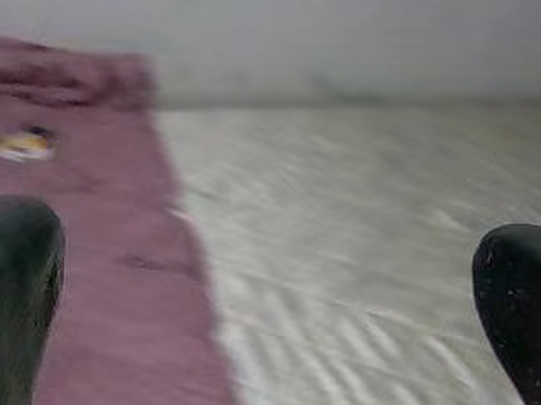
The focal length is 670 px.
farther item, point x=296, y=311 vs point x=184, y=391 ... Point x=296, y=311.
more distant: point x=301, y=297 or point x=309, y=213 ... Point x=309, y=213.
camera depth of point x=60, y=155 ... 41.0 in.
3D dist point x=301, y=297 to point x=60, y=155 ... 18.8 in.
